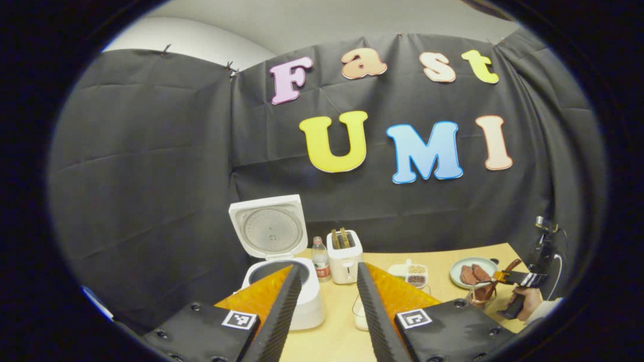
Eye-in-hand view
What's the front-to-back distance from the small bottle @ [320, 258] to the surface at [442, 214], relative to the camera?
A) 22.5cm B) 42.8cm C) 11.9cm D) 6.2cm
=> C) 11.9cm
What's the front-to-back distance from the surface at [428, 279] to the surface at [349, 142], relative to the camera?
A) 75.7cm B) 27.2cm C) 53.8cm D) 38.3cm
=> D) 38.3cm
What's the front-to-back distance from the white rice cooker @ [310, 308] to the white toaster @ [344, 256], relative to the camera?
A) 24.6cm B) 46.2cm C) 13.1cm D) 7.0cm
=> A) 24.6cm
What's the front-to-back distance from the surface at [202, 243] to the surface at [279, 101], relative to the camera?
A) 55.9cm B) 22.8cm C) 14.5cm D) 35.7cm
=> B) 22.8cm
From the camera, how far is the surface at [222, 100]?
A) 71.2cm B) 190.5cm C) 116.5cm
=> C) 116.5cm
